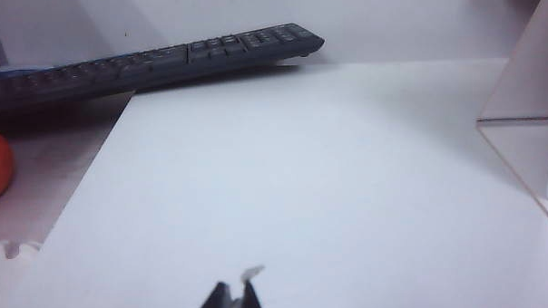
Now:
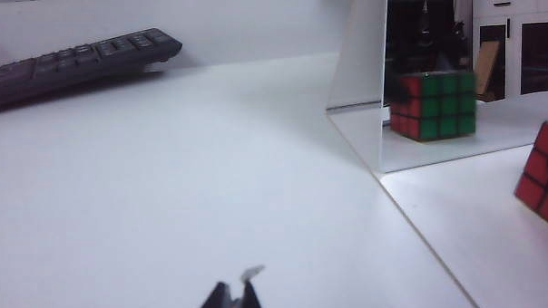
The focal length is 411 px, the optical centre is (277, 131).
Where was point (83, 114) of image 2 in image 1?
[228, 100]
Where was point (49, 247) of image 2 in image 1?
[207, 222]
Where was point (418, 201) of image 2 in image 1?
out of view
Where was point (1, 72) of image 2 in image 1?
[159, 54]
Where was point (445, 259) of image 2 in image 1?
out of view
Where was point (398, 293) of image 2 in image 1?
out of view
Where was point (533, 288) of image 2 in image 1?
out of view
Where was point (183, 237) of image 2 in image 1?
[330, 234]
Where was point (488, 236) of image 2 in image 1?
out of view
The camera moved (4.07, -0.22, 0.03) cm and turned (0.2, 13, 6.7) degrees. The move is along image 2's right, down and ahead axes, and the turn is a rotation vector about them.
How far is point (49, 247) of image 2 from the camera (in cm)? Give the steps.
Same point in image 1: (207, 222)
Lens distortion: small
With the camera's turn undone = (207, 222) rotated by (-0.2, -13, -6.7) degrees = (118, 243)
Parallax in x = 118 − 49 = 69 px
Pixels from centre = 118 − 277 = -159 px
Depth = (focal length × move right − pixels from centre × move ahead) ÷ parallax = (411 × 4.07 − (-159) × 0.03) ÷ 69 = (1672.77 − (-4.77)) ÷ 69 = 1677.54 ÷ 69 = 24.3 cm
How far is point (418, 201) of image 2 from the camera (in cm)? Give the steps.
Same point in image 1: out of view, so can't triangulate
Estimated depth ≈ 28.3 cm
